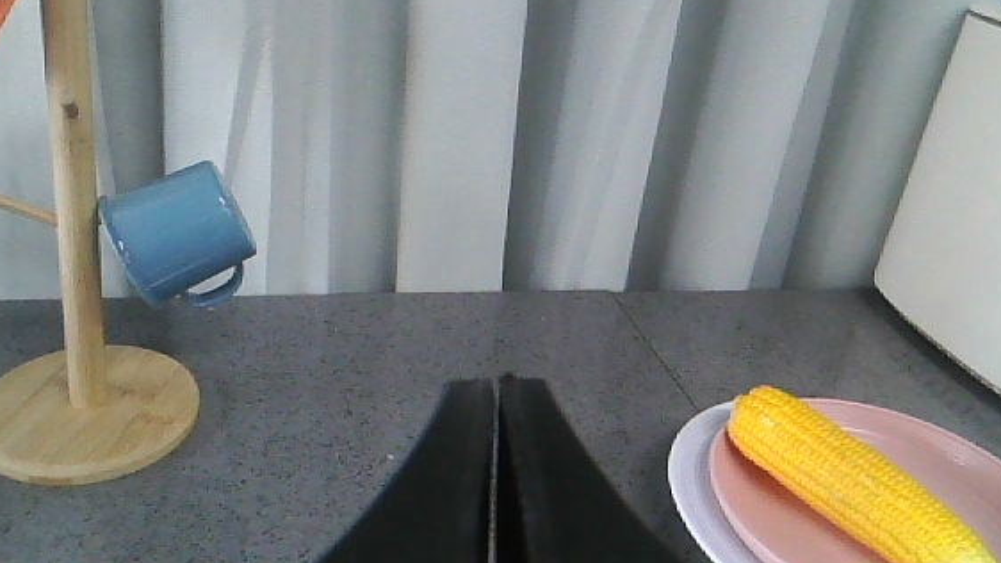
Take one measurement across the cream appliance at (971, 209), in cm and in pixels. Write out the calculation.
Real size ≈ 30.7 cm
Endpoints: (971, 11), (971, 371)
Size in pixels = 371 − 11 = 360 px
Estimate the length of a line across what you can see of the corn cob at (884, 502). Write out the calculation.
Real size ≈ 4.8 cm
Endpoints: (858, 540), (907, 472)
Size in pixels = √((907 − 858)² + (540 − 472)²) = 84 px
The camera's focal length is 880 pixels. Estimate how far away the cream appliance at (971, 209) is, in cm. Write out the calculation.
Depth = focal length × real size ÷ size in pixels = 880 × 30.7 ÷ 360 = 75.0 cm
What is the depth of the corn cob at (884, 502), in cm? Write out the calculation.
Depth = focal length × real size ÷ size in pixels = 880 × 4.8 ÷ 84 = 50.3 cm
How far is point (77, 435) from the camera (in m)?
0.529
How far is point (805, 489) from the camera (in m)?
0.521
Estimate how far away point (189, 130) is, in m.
0.652
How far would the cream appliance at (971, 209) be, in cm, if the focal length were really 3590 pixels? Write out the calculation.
Depth = focal length × real size ÷ size in pixels = 3590 × 30.7 ÷ 360 = 306.1 cm
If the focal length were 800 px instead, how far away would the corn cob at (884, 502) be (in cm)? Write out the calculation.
Depth = focal length × real size ÷ size in pixels = 800 × 4.8 ÷ 84 = 45.7 cm
